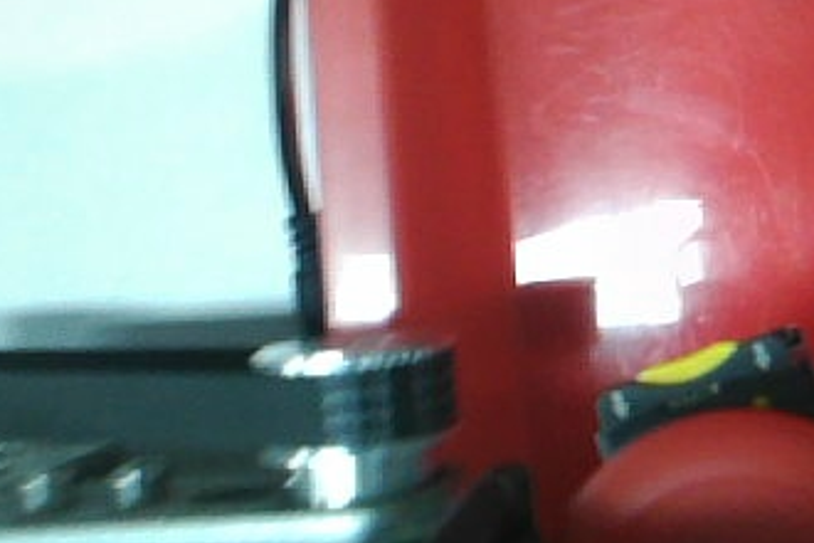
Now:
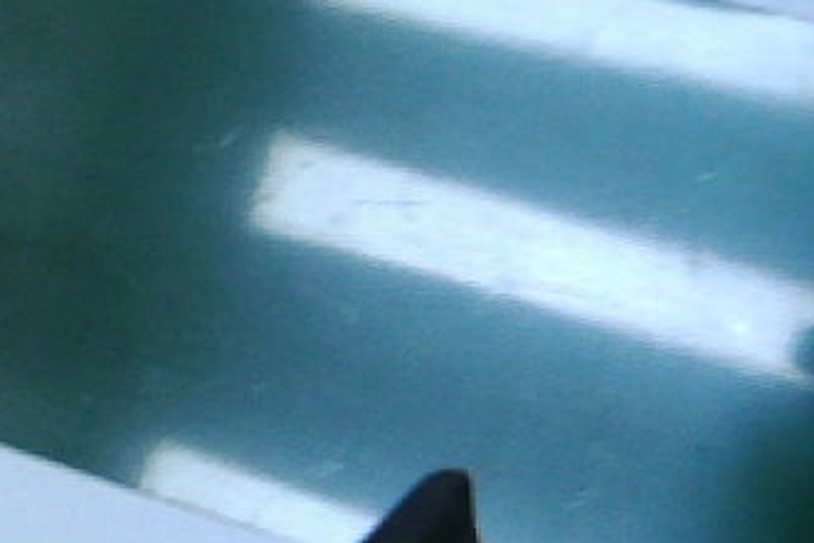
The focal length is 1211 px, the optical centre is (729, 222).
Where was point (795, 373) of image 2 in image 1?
out of view
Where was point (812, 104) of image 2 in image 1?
out of view
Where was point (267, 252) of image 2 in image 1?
out of view
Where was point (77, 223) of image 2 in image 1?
out of view
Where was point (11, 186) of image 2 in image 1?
out of view
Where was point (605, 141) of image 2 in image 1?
out of view
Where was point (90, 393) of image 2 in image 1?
out of view
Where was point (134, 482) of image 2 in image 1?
out of view
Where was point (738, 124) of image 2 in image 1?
out of view
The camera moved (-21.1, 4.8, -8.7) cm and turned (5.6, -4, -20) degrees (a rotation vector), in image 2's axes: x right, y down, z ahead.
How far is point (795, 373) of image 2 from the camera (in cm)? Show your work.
In image 1: out of view, so can't triangulate
Depth by eye ≈ 26.5 cm
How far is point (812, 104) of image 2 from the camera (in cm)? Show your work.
In image 1: out of view, so can't triangulate
Depth by eye ≈ 27.0 cm
